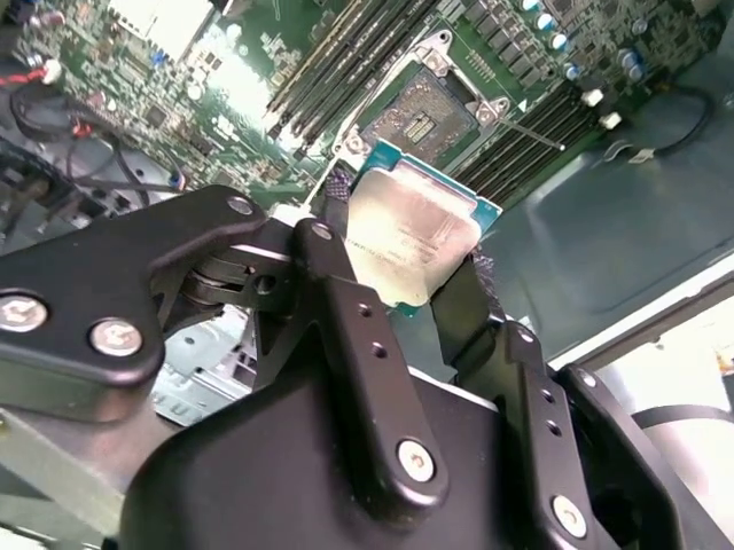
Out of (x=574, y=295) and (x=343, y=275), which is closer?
(x=343, y=275)

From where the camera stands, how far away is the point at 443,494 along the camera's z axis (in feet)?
0.197

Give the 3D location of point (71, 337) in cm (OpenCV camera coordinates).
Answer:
(-3.8, 0.8, 5.8)

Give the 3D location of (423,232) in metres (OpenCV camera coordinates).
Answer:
(0.018, -0.013, 0.142)

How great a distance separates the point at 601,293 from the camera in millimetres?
225

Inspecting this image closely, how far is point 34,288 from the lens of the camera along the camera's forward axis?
0.061 metres

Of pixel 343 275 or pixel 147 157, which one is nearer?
pixel 343 275

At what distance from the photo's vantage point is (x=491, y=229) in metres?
0.335

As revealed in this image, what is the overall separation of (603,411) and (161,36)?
0.959 ft

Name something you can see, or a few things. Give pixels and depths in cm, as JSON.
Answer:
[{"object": "cpu", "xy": [414, 224], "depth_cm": 14.1}]

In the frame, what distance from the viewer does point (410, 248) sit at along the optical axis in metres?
0.146

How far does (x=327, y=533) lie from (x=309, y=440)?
0.043 feet

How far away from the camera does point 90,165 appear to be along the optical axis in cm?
31.3

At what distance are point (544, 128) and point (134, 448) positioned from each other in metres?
0.299

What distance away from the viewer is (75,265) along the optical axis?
6.8 cm

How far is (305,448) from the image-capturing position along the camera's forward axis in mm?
64

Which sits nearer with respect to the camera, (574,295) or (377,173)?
(377,173)

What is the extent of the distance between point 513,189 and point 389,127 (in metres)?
0.097
